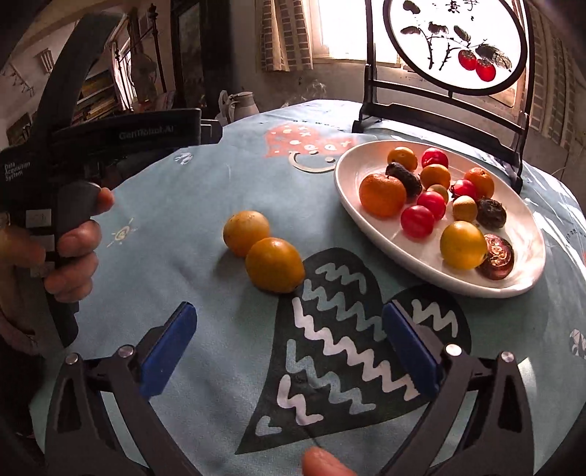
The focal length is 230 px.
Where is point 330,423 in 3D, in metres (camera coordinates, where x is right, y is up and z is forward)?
(0.022, -0.103, 0.092)

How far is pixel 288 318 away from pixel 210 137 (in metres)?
0.14

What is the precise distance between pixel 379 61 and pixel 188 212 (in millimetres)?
1063

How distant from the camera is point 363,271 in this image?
0.532 ft

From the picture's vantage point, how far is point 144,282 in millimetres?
171

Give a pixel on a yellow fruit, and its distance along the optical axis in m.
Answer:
(462, 244), 0.127 m

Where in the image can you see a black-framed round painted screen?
[454,44]

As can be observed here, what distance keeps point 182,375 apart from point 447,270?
207mm

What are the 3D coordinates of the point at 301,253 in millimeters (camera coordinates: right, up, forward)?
(9, -12, 185)

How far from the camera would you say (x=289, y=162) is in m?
0.29

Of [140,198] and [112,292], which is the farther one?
[140,198]

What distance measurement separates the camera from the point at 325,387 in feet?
0.36

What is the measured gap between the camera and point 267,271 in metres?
0.15

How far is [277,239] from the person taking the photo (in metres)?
0.16

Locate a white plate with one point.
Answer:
(351, 197)

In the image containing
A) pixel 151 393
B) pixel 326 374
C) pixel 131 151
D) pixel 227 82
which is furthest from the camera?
pixel 227 82

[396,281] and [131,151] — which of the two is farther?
[396,281]

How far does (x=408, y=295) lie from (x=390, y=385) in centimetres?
6.6

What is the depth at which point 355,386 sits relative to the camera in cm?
10.8

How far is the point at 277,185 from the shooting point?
25.7cm
